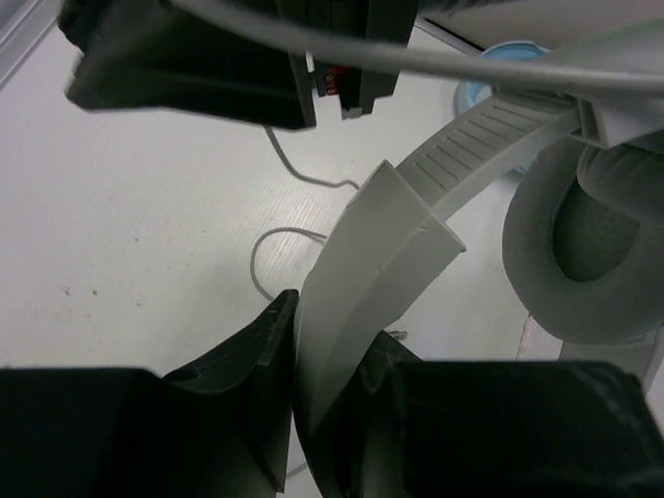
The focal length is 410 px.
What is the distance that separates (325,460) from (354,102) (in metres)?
0.103

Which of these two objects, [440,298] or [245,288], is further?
[440,298]

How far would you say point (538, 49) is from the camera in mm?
575

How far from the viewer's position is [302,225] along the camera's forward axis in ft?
1.621

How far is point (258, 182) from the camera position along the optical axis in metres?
0.495

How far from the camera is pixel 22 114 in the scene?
0.455 metres

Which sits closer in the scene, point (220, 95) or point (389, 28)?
point (389, 28)

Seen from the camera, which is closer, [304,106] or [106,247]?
[304,106]

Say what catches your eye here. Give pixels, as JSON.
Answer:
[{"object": "earcup", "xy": [581, 259]}]

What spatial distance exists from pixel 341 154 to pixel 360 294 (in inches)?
18.09

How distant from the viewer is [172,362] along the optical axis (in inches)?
16.95

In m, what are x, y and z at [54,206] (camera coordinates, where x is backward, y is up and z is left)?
(-0.440, 0.052, 0.307)

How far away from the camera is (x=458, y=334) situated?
1.657 ft

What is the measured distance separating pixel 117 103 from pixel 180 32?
0.143ft

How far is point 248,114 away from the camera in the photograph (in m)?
0.135

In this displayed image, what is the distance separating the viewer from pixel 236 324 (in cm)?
45.3

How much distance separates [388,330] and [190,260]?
0.802 ft

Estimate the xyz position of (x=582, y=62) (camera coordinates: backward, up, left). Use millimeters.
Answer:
(-83, 40, -51)
